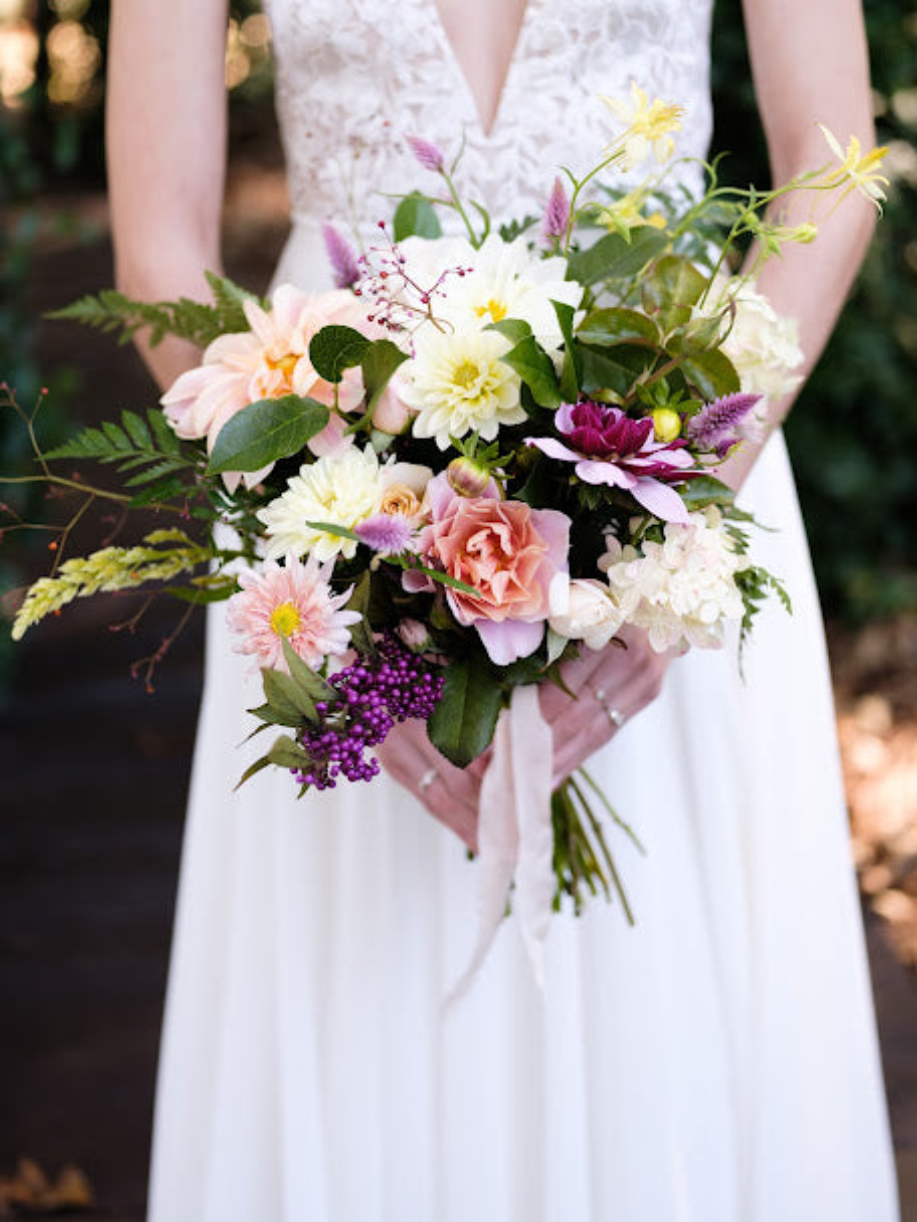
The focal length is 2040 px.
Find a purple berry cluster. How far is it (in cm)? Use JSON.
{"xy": [367, 712], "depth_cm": 112.1}
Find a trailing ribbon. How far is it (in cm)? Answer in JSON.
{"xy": [515, 835], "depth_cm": 128.4}
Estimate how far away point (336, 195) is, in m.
1.477
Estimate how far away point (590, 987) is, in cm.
143.4
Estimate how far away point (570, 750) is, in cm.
129.8
